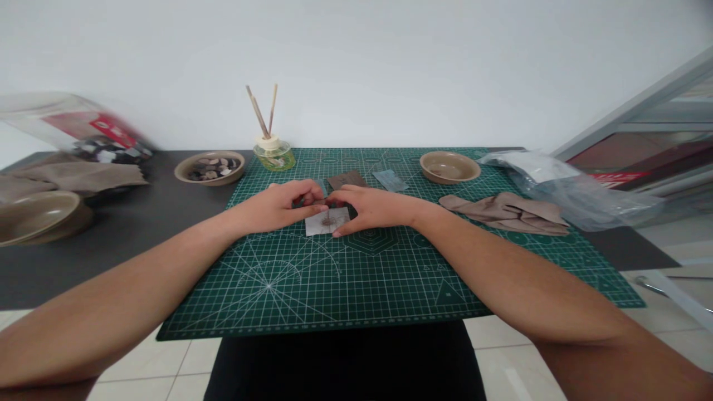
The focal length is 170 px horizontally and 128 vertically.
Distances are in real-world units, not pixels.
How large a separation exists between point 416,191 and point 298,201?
0.740 ft

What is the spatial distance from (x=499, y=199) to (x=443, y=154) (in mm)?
152

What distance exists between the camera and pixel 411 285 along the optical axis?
8.99 inches

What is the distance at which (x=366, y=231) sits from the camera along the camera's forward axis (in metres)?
0.279

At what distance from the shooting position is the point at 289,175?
36.6 centimetres

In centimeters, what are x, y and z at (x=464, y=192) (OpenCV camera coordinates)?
(22.1, -2.3, 34.5)

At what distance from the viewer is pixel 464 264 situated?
0.659ft

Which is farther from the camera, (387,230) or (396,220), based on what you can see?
(387,230)

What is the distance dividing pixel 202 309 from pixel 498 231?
0.435m

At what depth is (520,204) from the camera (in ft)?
0.949

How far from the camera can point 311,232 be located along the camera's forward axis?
0.275 meters

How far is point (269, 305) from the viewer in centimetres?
20.9

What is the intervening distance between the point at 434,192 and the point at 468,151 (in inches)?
8.68

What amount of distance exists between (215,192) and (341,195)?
27.1 cm

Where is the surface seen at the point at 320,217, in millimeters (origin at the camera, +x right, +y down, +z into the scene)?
(-57, 36, 296)

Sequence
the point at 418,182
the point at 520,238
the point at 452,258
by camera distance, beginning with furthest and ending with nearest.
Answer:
1. the point at 418,182
2. the point at 520,238
3. the point at 452,258

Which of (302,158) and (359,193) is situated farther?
(302,158)

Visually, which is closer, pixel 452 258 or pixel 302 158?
pixel 452 258

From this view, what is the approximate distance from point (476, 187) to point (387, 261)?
0.912 ft

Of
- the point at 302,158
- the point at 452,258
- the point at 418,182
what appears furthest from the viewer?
the point at 302,158

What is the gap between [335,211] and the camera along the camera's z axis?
0.998ft

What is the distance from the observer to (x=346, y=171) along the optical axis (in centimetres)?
38.0

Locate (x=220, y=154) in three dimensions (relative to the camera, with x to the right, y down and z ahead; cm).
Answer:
(-25.7, -12.1, 33.6)
